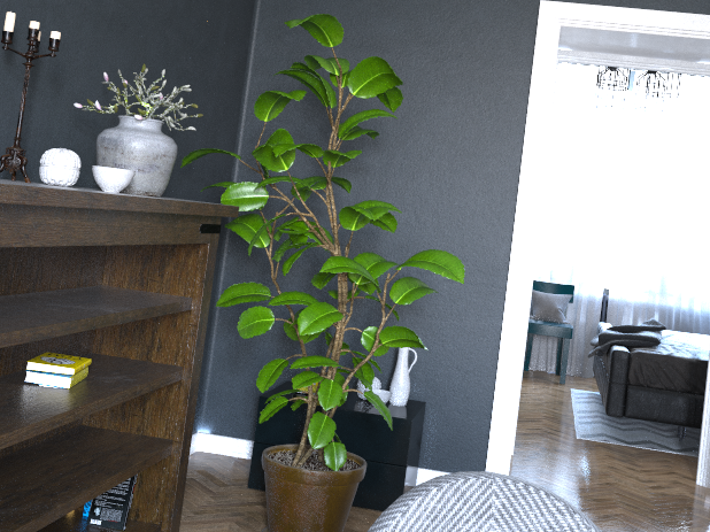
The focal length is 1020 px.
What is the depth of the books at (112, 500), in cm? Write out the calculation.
Edges: (136, 475), (123, 531)
True span ~ 18.7 cm
Span in the image = sqrt((136 - 123)**2 + (531 - 475)**2) = 57 px
Distance = focal length * true span / span in the image = 1020 * 18.7 / 57 = 334.6 cm
